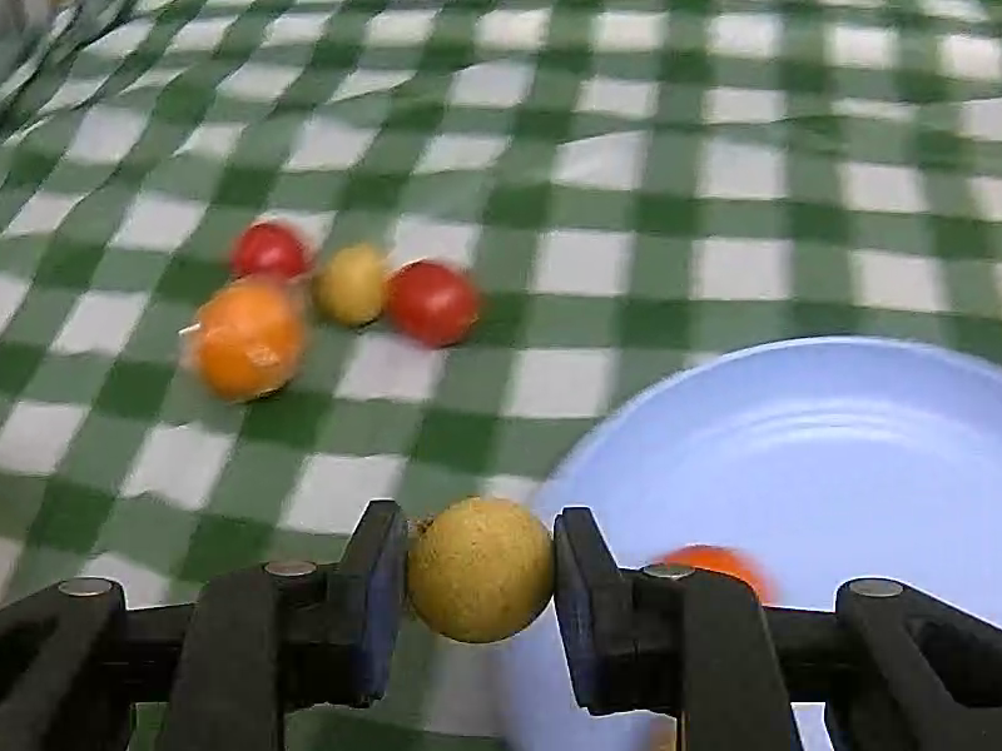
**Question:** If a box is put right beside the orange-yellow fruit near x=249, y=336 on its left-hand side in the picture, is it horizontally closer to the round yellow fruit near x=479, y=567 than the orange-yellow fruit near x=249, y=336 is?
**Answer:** no

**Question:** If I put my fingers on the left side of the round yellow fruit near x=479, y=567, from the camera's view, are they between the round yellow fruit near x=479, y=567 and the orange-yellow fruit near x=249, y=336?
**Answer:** yes

